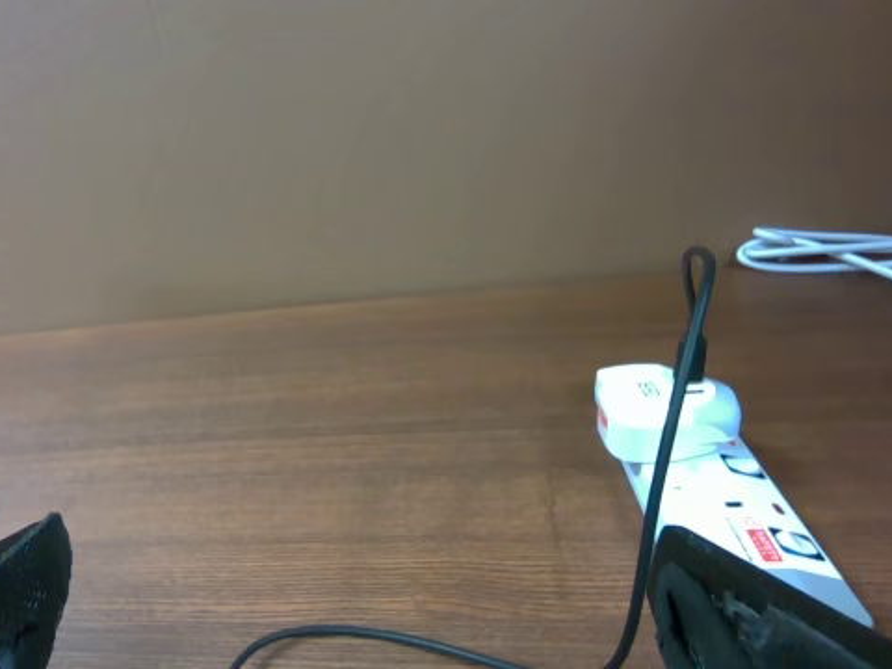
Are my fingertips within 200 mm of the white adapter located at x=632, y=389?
nope
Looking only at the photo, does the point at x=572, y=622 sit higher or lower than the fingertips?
lower
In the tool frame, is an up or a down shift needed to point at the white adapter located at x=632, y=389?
down
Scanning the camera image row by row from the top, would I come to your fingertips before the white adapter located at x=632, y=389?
nope
